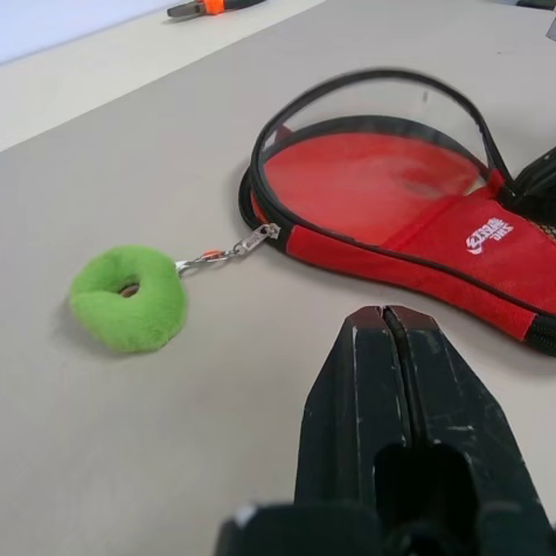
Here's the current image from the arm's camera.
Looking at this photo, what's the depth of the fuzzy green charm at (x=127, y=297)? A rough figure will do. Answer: The fuzzy green charm at (x=127, y=297) sits about 233 mm away.
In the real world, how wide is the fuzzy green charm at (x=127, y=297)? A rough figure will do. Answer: Close to 58 mm.
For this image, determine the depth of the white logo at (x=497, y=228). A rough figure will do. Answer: Somewhere near 261 mm.
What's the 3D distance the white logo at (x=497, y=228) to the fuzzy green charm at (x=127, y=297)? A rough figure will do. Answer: The distance is about 203 mm.
